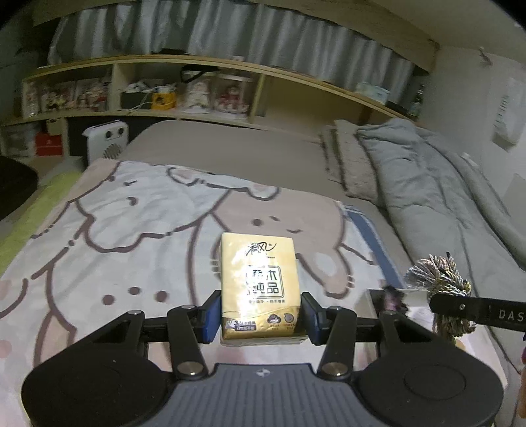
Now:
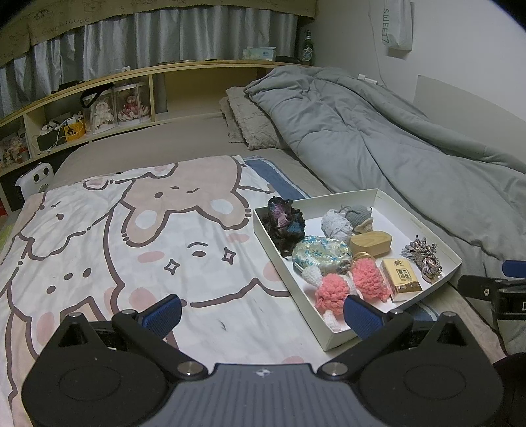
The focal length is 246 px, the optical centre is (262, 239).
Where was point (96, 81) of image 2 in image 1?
[202, 59]
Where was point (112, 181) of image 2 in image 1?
[203, 182]
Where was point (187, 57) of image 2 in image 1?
[301, 69]
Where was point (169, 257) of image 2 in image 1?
hidden
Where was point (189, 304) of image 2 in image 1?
hidden
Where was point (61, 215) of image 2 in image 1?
[134, 200]
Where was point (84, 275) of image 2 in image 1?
[157, 298]
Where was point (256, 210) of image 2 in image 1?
[370, 291]
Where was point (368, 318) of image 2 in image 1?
on the gripper
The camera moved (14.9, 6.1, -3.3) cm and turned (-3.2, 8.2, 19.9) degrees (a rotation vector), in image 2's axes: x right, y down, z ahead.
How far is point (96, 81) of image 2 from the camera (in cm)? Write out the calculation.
Match in image 1: (202, 59)
Lens distortion: too large to triangulate
Depth ≈ 75.0 cm
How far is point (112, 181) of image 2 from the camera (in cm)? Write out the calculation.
Match in image 1: (203, 182)
Lens distortion: too large to triangulate
Depth ≈ 58.9 cm
